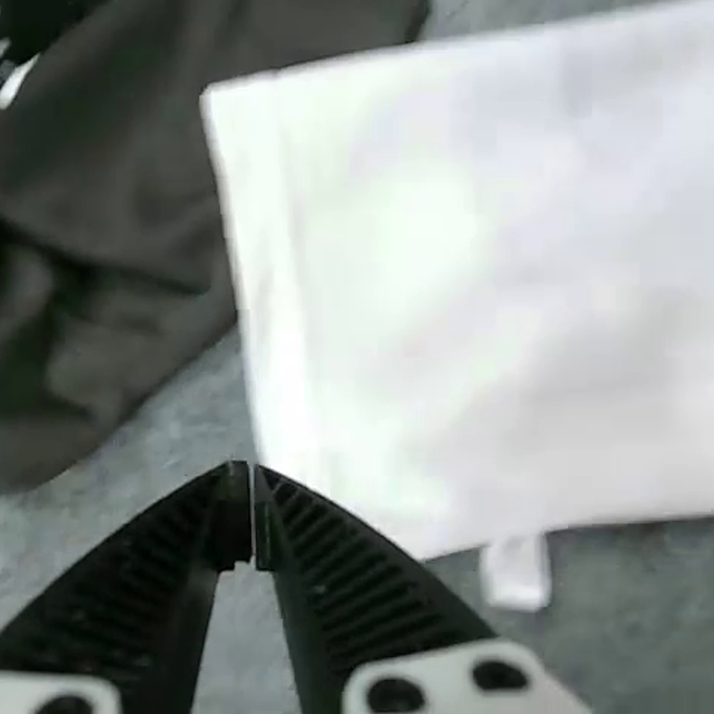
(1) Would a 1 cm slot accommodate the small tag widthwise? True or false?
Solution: False
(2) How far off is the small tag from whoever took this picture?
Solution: Approximately 19.8 cm
